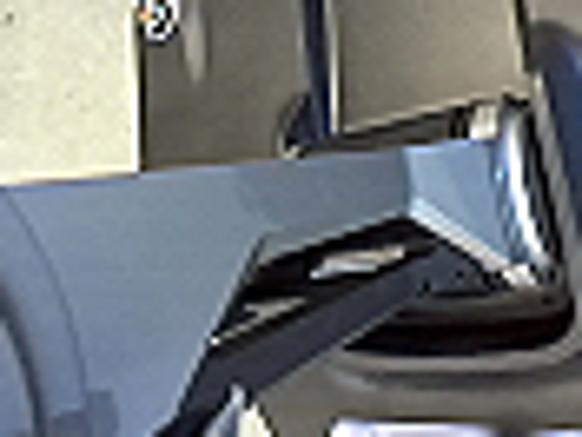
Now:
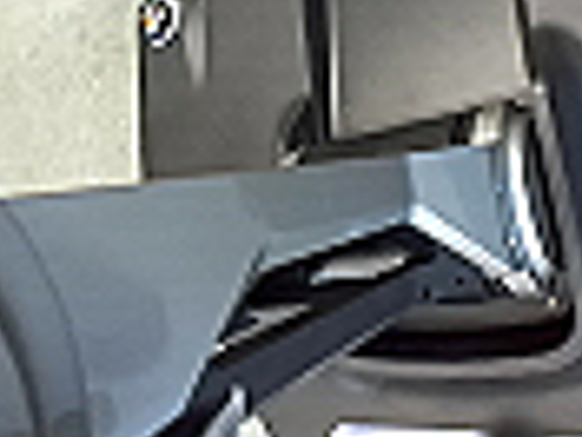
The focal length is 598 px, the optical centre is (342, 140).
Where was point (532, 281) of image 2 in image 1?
[532, 275]
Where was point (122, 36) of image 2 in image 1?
[122, 32]
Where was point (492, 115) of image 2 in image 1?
[491, 108]
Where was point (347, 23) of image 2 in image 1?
[346, 18]
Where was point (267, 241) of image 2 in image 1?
[267, 233]
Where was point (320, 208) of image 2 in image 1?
[319, 203]
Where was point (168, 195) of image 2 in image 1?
[166, 184]
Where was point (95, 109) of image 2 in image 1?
[96, 105]
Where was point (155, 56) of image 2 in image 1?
[155, 51]
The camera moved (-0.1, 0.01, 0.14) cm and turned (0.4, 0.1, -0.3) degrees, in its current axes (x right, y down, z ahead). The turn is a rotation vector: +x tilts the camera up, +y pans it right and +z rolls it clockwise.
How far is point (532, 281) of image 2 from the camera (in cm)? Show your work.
Same point in image 1: (532, 275)
Lens distortion: small
With the camera's turn undone = (532, 275) rotated by (-0.4, -0.1, 0.3) degrees = (530, 280)
Disparity in x = 530 - 532 = -2 px, too small to triangulate
Estimated depth ≈ 34.2 cm
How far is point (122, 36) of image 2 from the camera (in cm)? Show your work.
Same point in image 1: (122, 32)
Lens distortion: small
With the camera's turn undone = (122, 32) rotated by (-0.4, -0.1, 0.3) degrees = (122, 35)
Disparity in y = 35 - 36 = -1 px, too small to triangulate
Estimated depth ≈ 106.2 cm
